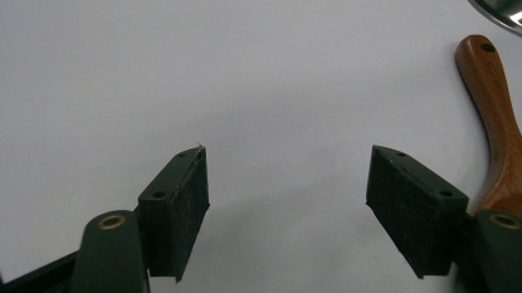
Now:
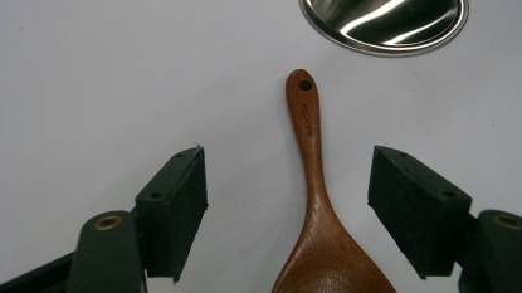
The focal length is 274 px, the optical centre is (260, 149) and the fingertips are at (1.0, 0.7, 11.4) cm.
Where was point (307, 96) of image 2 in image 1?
[491, 56]
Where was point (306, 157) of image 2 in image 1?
[497, 107]
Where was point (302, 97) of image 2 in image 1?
[486, 56]
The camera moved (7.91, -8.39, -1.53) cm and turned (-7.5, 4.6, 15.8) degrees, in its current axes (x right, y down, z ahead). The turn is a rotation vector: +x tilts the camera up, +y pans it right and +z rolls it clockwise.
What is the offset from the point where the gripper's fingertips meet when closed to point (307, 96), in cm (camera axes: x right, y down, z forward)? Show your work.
Same point in image 1: (491, 56)
Lens distortion: small
Corrected for the turn = (491, 56) rotated by (7.5, -4.6, -15.8) degrees = (432, -37)
Parallax in y = -37 − 96 = -133 px
Pixels from centre = -37 − 149 = -186 px
Depth = (focal length × move down − pixels from centre × move ahead) ÷ parallax = (274 × (-8.39) − (-186) × (-1.53)) ÷ (-133) = (-2298.86 − 284.58) ÷ (-133) = -2583.44 ÷ (-133) = 19.4 cm
Right of the camera = (x − centre x) × depth ÷ focal length = (307 − 260) × 19.4 ÷ 274 = 3.3 cm
Down from the camera = (y − centre y) × depth ÷ focal length = (96 − 149) × 19.4 ÷ 274 = -3.8 cm
Offset = (right, down, depth) − fingertips = (3.3, -3.8, 19.4) − (1.0, 0.7, 11.4) = (2.3, -4.5, 8.0) cm
Between the fingers? no
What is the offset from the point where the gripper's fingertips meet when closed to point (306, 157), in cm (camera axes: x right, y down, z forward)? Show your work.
Same point in image 1: (497, 107)
Lens distortion: small
Corrected for the turn = (497, 107) rotated by (7.5, -4.6, -15.8) degrees = (446, 14)
Parallax in y = 14 − 157 = -143 px
Pixels from centre = 14 − 149 = -135 px
Depth = (focal length × move down − pixels from centre × move ahead) ÷ parallax = (274 × (-8.39) − (-135) × (-1.53)) ÷ (-143) = (-2298.86 − 206.55) ÷ (-143) = -2505.41 ÷ (-143) = 17.5 cm
Right of the camera = (x − centre x) × depth ÷ focal length = (306 − 260) × 17.5 ÷ 274 = 2.9 cm
Down from the camera = (y − centre y) × depth ÷ focal length = (157 − 149) × 17.5 ÷ 274 = 0.5 cm
Offset = (right, down, depth) − fingertips = (2.9, 0.5, 17.5) − (1.0, 0.7, 11.4) = (1.9, -0.2, 6.1) cm
Between the fingers? no
